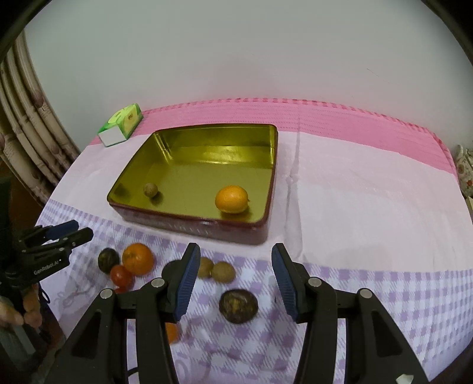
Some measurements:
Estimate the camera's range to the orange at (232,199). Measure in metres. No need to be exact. 0.21
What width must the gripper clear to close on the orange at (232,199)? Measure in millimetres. 41
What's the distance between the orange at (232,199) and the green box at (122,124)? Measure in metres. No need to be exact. 0.42
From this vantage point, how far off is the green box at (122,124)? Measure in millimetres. 397
